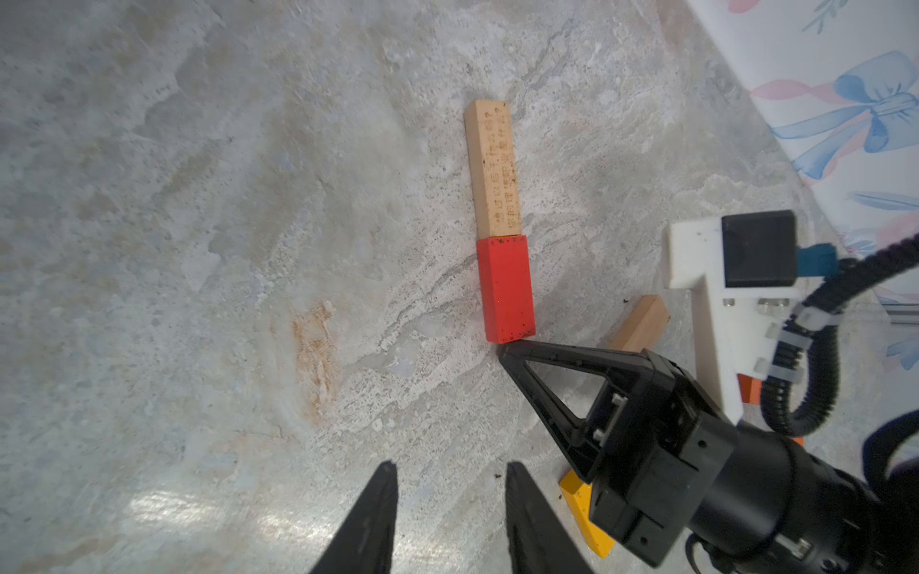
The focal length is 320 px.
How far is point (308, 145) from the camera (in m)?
0.158
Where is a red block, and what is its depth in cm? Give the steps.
Pixel: (506, 291)
Opposite edges: (481, 292), (532, 287)
Span in pixels = sqrt((532 - 481)^2 + (292 - 287)^2) = 51 px
Real span ≈ 3.2 cm
Depth = focal length * real span / span in pixels = 320 * 3.2 / 51 = 20.1 cm
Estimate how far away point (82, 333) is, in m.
0.124
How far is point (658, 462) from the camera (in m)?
0.129
